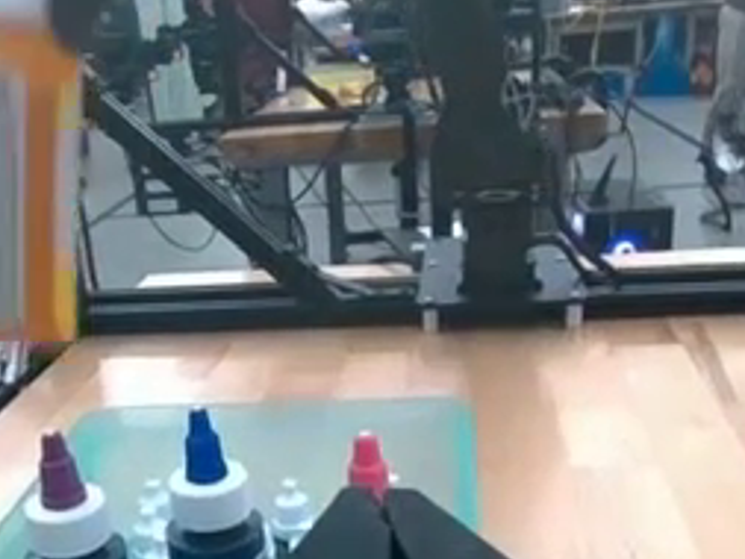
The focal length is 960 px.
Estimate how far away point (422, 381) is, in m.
0.65
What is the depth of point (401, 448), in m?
0.45
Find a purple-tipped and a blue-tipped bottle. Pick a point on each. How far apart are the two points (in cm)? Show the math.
Purple-tipped: pixel (63, 486), depth ≈ 30.9 cm
Blue-tipped bottle: pixel (219, 531), depth ≈ 31.7 cm
Difference in the image plane ≈ 5.2 cm
Depth difference = 31.7 − 30.9 = 0.8 cm
Straight-line distance = √(difference in the image plane² + depth difference²) = √(5.2² + 0.8²) = 5.3 cm
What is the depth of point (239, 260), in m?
0.90
